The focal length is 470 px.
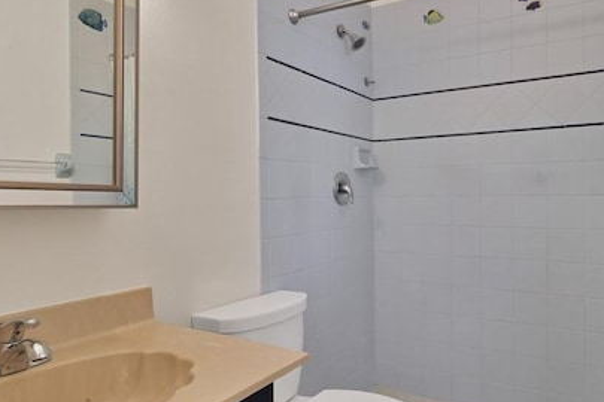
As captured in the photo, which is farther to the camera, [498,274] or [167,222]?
[498,274]

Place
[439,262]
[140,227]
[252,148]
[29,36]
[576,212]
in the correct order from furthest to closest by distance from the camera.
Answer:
[439,262] > [576,212] > [252,148] > [140,227] > [29,36]

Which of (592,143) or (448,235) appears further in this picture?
(448,235)

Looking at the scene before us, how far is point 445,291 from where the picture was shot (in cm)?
242

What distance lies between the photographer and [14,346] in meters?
1.01

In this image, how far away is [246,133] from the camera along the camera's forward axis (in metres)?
1.72

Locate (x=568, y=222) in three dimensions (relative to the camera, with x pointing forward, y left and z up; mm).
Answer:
(2077, -1238, -100)

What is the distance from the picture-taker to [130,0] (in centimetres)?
127

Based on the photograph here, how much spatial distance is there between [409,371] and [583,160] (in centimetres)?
141

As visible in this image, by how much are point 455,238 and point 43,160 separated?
6.20 feet

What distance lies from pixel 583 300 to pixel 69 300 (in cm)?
205

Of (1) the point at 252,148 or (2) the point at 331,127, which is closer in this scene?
(1) the point at 252,148

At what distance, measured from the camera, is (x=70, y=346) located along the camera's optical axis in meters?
1.13

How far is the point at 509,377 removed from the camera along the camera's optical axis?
7.32 ft

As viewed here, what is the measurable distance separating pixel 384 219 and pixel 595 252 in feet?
3.45

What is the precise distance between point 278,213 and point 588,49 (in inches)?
61.7

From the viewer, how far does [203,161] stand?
5.04ft

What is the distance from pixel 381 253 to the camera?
2.62m

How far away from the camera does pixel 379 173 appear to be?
8.58ft

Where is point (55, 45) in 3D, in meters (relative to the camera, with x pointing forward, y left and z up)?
(1.15, 0.56, 0.36)

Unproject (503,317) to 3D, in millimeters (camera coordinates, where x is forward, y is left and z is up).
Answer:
(2248, -1004, -582)

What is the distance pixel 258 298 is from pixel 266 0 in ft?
3.66

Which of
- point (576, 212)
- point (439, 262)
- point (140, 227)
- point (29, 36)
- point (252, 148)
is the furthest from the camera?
point (439, 262)
